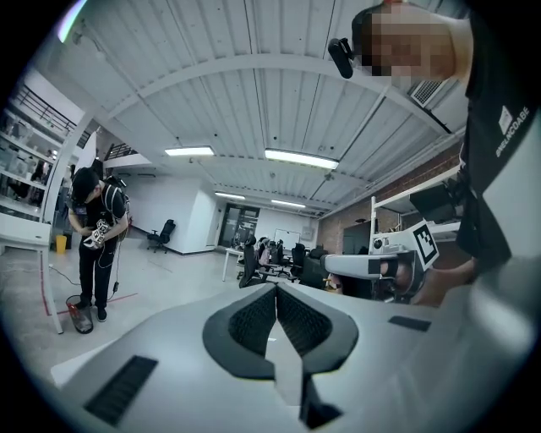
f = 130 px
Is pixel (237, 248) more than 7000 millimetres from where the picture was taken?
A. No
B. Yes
A.
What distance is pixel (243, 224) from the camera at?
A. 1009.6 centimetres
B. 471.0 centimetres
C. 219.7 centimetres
B.
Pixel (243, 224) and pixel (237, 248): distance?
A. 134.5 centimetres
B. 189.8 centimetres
B.
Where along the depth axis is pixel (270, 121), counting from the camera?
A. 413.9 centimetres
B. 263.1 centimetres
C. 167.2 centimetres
C.
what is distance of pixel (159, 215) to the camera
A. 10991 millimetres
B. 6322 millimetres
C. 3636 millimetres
C.
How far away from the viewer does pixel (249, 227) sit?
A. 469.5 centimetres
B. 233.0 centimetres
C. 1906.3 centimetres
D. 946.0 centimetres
A.
